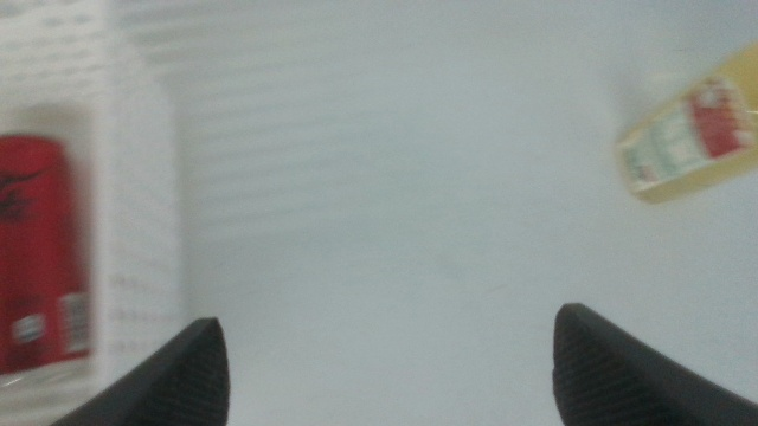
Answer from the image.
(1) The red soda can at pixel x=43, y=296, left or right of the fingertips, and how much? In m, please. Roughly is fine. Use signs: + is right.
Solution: -0.21
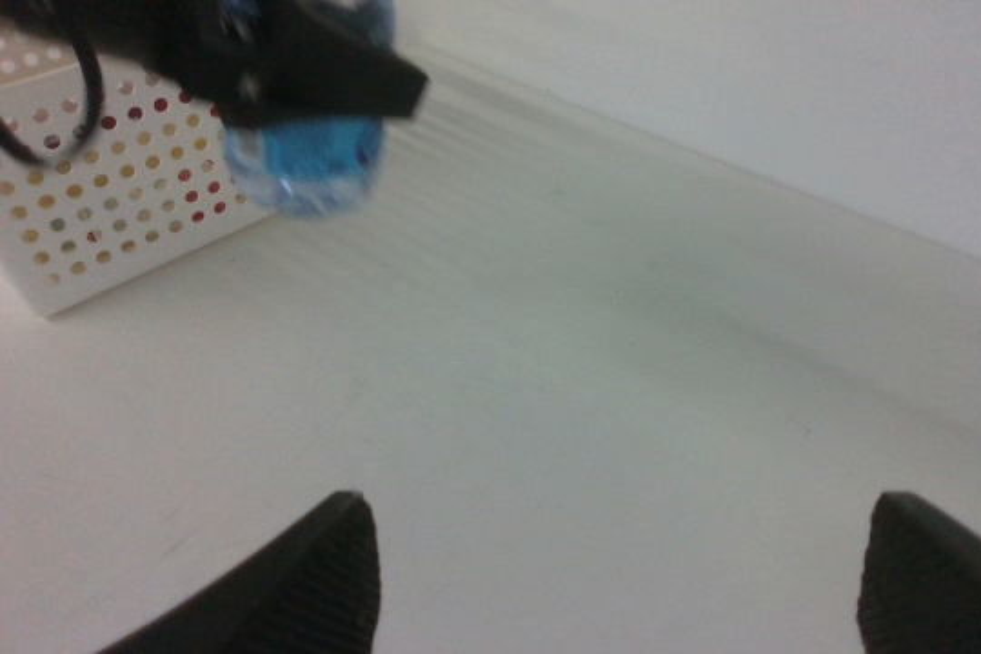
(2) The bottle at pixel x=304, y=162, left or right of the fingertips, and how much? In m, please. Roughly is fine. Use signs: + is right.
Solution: -0.11
